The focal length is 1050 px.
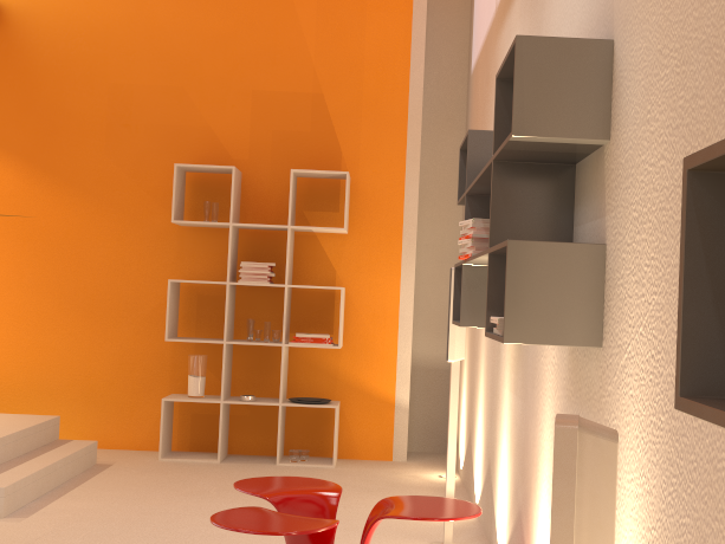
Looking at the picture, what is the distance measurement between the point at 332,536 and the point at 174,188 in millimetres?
4145

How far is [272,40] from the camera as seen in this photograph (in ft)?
24.8

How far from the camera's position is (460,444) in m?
7.02

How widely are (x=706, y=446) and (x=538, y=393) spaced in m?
1.91

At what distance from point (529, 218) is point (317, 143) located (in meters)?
4.54

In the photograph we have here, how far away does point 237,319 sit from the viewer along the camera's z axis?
24.6 ft

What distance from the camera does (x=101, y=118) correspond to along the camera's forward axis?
7564 millimetres

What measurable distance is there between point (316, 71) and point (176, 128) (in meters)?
1.08

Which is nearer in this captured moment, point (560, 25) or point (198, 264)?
point (560, 25)

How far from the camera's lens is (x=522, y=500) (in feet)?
13.0

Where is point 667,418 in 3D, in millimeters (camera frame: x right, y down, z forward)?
(591, 283, 2011)

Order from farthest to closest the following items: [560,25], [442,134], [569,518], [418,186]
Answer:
1. [442,134]
2. [418,186]
3. [560,25]
4. [569,518]

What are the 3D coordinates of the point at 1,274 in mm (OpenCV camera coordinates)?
(-2553, 20, 7553)

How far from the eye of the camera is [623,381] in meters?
2.39

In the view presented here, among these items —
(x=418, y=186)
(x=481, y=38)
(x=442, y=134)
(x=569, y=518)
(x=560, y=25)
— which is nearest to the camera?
(x=569, y=518)

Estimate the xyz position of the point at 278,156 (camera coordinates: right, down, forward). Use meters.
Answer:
(-0.60, -0.83, 7.53)

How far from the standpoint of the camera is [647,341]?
2.19 m

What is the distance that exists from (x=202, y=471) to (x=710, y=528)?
5.34 meters

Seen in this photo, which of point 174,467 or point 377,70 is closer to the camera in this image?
point 174,467

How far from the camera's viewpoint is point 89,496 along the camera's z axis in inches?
229

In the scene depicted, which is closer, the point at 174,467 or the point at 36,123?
the point at 174,467

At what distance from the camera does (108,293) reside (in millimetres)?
7536

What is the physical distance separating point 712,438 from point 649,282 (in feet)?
1.72
